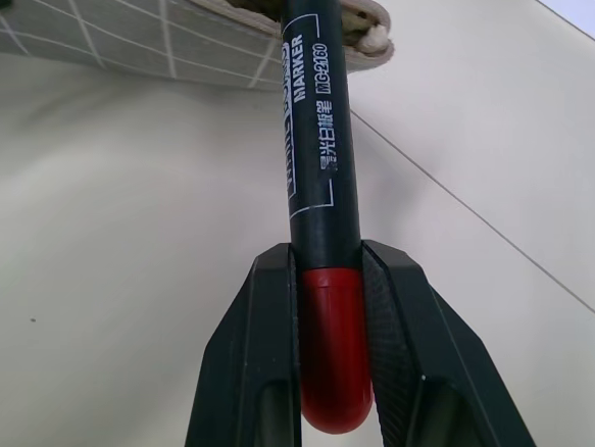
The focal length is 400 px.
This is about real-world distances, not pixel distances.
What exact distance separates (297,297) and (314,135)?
0.129 feet

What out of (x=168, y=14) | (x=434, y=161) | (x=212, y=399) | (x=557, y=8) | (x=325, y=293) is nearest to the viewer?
(x=212, y=399)

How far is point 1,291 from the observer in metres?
0.156

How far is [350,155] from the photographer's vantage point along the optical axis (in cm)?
10.1

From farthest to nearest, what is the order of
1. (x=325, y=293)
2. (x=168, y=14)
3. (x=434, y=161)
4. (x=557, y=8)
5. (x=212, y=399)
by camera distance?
(x=557, y=8) > (x=434, y=161) > (x=168, y=14) > (x=325, y=293) > (x=212, y=399)

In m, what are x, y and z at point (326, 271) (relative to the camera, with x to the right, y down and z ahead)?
(0.006, 0.010, 0.088)

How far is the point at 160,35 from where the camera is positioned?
0.487ft

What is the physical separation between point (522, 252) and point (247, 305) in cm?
22.1

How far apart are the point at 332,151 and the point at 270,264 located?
33 millimetres

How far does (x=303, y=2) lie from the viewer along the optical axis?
4.33 inches

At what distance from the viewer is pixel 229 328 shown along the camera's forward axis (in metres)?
0.068

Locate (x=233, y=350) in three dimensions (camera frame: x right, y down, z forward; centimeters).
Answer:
(-1.0, 2.0, 6.3)

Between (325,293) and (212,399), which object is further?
(325,293)

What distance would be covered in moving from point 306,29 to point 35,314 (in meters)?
0.145

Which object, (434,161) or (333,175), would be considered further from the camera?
(434,161)

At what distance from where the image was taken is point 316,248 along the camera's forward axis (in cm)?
9.0

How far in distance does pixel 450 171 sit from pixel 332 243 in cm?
19.8

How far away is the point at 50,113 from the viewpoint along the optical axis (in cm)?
19.6

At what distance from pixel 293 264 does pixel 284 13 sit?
0.074 meters

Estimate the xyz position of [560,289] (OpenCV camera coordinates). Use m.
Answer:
(0.150, 0.038, 0.231)

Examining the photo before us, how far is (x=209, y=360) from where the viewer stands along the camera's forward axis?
6.2cm

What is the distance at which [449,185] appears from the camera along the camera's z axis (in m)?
0.256
